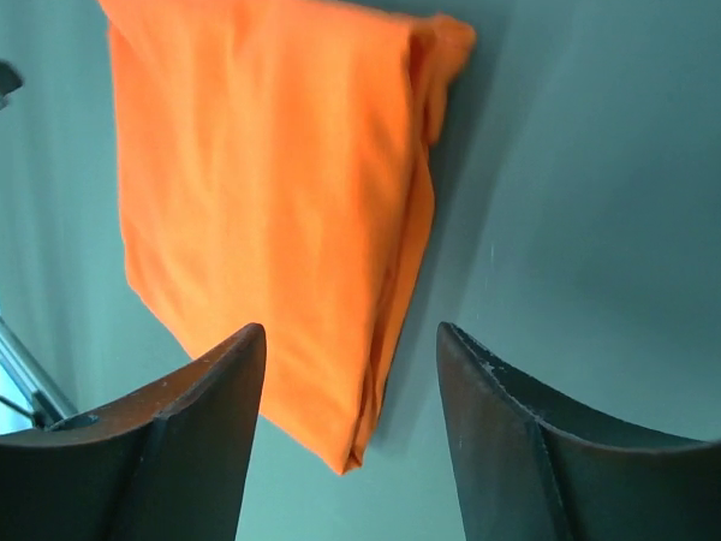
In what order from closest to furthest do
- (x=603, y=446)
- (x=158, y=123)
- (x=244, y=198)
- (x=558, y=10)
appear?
(x=603, y=446) < (x=558, y=10) < (x=244, y=198) < (x=158, y=123)

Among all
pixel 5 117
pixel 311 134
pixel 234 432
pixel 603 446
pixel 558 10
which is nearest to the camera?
pixel 603 446

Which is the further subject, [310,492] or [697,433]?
[310,492]

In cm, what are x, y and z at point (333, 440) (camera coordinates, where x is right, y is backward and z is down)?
(-1.3, -22.0, 8.0)

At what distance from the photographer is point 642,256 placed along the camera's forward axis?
0.145m

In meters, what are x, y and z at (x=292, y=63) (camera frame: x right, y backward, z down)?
(-0.025, -0.176, -0.078)

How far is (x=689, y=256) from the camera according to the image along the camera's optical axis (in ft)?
0.451

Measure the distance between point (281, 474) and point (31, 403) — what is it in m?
0.572

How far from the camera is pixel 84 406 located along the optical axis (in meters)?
0.552

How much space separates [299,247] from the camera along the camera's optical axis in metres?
0.199

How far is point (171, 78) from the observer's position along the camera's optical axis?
23.4cm

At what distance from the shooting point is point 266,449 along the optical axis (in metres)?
0.311

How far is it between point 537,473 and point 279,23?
0.175 meters

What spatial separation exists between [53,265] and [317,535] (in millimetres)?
415

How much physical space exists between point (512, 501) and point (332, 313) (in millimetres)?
123

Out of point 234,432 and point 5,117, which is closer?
point 234,432

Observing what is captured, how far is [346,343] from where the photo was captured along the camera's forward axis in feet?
0.639

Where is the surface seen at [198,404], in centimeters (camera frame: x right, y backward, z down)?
(-3.0, -8.7, 2.5)

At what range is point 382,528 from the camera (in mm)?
253

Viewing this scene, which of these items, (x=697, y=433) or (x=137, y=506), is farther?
(x=697, y=433)

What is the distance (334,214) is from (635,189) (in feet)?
0.333

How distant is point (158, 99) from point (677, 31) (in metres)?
0.234

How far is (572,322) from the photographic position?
6.45 inches
